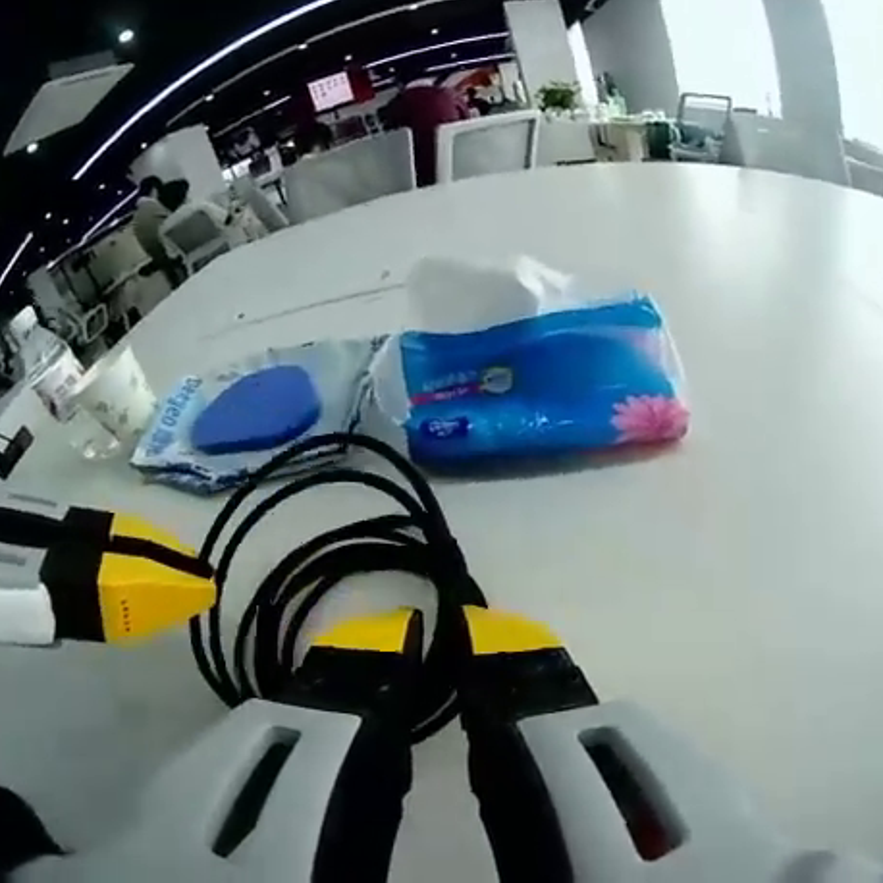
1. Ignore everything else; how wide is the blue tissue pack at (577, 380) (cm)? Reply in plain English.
About 6.4 cm across.
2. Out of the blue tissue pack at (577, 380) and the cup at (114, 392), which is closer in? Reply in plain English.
The blue tissue pack is the nearer one.
